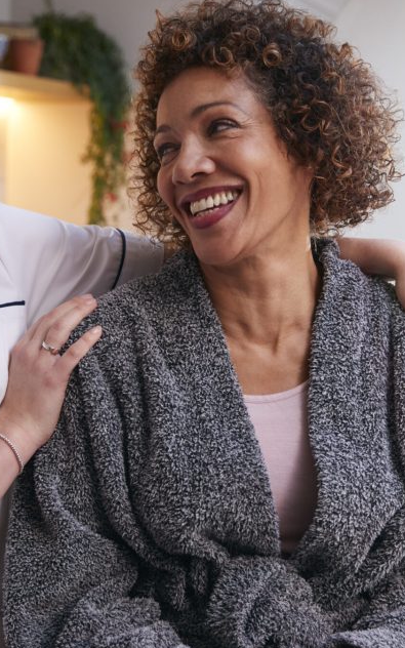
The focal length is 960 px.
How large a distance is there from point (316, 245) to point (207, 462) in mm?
441

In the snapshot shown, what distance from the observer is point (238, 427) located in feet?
4.18

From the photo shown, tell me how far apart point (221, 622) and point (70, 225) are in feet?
2.17

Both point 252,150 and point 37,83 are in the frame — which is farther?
point 37,83

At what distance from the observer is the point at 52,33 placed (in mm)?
3465

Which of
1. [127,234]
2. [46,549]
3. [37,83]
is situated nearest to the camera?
[46,549]

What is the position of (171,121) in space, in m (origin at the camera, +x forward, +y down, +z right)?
(1.33, -0.28, -0.04)

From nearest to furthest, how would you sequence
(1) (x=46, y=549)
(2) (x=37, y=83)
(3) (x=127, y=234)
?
(1) (x=46, y=549)
(3) (x=127, y=234)
(2) (x=37, y=83)

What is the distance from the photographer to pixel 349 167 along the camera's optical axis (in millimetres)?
1413

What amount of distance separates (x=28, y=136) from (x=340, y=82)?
254cm

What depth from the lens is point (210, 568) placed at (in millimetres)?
1260

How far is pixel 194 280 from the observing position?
1.39 metres

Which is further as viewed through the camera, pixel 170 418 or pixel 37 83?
pixel 37 83

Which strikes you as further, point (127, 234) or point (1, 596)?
point (127, 234)

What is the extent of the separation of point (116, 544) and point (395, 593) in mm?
376

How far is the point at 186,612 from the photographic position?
1.27 meters

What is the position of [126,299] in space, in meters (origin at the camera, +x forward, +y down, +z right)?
(1.36, -0.03, -0.11)

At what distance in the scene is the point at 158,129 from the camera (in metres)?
1.36

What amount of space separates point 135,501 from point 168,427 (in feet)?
0.35

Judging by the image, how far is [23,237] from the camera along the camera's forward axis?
1409 mm

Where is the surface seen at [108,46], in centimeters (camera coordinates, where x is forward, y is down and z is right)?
(347, -101, -34)

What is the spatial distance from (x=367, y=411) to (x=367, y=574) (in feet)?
0.70

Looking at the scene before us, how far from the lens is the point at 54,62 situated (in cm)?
344
